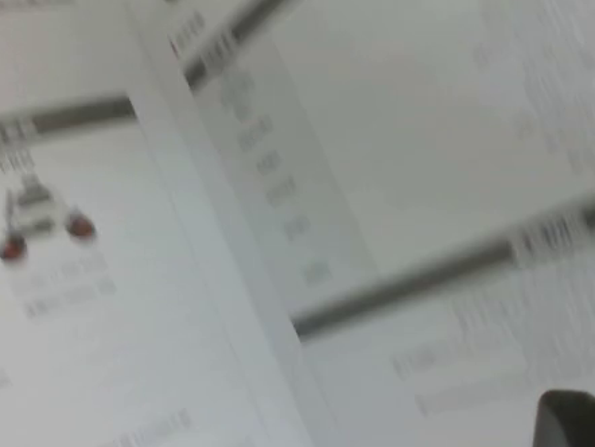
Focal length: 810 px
For point 212,166 versus point 23,397, the deeper object is point 212,166.
For point 572,446 versus point 28,199, the deeper object is point 28,199.
As far as I can tell, point 271,391 is 27.2cm from the camera.
Relative to the camera, point 206,261 sits at a depth of 27.6cm.
Along the camera's viewing axis, point 291,286 is 27.2cm out.
Going straight from point 291,286 to point 23,397 covers 9.2cm.
